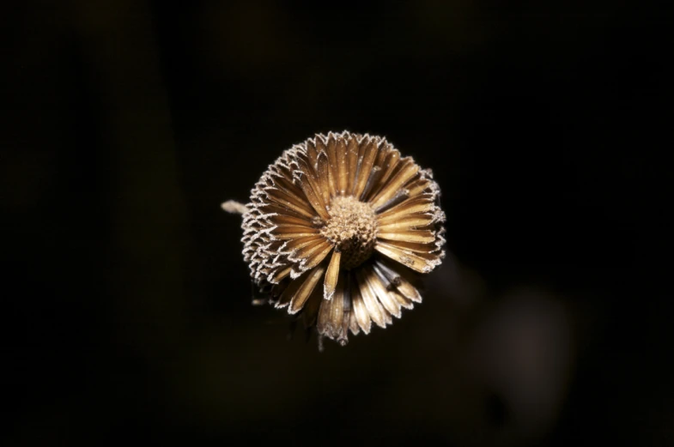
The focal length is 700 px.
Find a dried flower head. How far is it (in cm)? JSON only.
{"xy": [343, 232], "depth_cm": 4.7}
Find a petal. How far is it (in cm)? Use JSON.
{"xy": [331, 275], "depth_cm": 4.7}
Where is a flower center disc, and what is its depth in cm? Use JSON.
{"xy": [351, 230], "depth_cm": 4.8}
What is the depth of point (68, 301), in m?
0.064
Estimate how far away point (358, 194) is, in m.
0.050
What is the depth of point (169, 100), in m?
0.064
